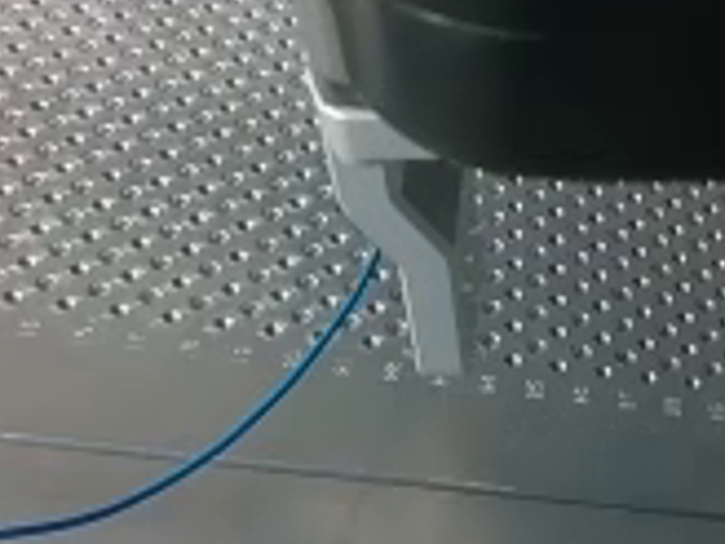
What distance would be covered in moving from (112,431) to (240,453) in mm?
47

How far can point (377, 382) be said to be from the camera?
0.55 m

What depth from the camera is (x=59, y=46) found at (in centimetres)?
68.7

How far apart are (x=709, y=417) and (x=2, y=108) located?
0.35 meters

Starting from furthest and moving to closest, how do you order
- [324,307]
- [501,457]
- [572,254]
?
[572,254]
[324,307]
[501,457]

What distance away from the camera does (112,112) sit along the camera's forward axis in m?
0.66

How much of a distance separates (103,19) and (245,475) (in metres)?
0.29

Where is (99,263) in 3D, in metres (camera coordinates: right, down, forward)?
(-0.106, -0.003, 0.584)

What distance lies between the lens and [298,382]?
21.55 inches

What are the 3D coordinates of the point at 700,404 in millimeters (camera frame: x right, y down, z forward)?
(143, 57, 559)

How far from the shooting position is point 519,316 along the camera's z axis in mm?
586

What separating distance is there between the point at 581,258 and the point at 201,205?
0.17 m

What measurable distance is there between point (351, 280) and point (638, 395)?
0.13m

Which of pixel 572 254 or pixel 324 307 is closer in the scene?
pixel 324 307

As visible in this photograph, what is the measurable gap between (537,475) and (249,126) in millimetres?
235

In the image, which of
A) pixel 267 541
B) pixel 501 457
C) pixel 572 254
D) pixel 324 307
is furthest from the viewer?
pixel 572 254

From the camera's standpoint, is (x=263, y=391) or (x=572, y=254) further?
(x=572, y=254)

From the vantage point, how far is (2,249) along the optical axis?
0.58m

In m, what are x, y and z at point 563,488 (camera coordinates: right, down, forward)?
(0.078, 0.085, 0.520)

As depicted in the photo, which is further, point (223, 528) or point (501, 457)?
point (501, 457)

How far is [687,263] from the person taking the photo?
623 millimetres

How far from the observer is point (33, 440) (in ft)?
1.70

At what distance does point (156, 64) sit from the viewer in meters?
0.68
